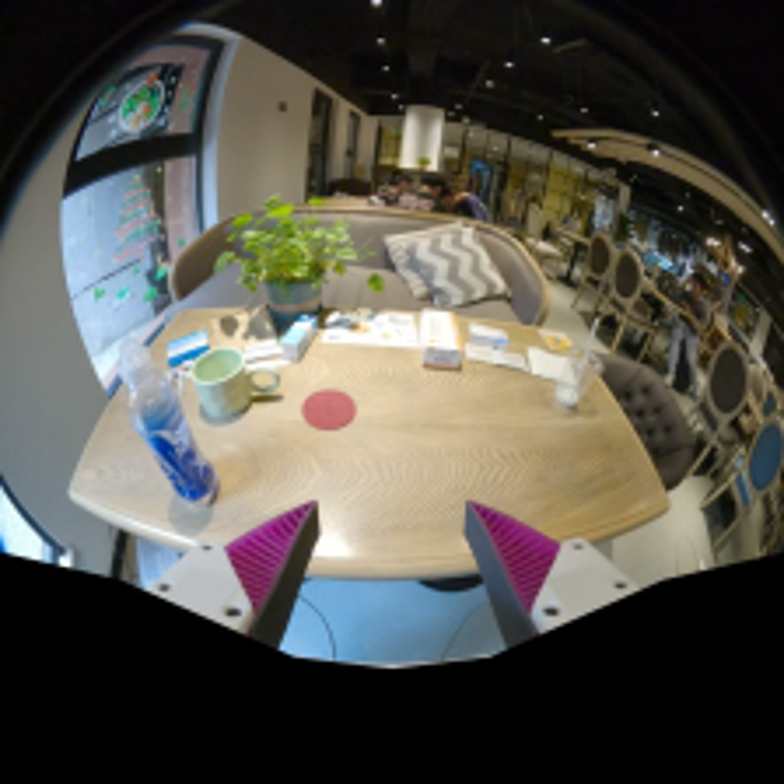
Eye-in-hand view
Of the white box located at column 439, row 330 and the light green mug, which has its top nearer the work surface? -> the white box
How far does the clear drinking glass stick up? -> around 0.106 m
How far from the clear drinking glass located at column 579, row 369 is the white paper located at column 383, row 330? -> around 0.441 m
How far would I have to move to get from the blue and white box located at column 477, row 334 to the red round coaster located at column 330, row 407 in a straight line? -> around 0.400 m
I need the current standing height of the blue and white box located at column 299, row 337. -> around 0.038 m
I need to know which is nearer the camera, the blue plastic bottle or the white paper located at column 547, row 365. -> the blue plastic bottle
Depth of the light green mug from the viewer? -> around 0.503 m
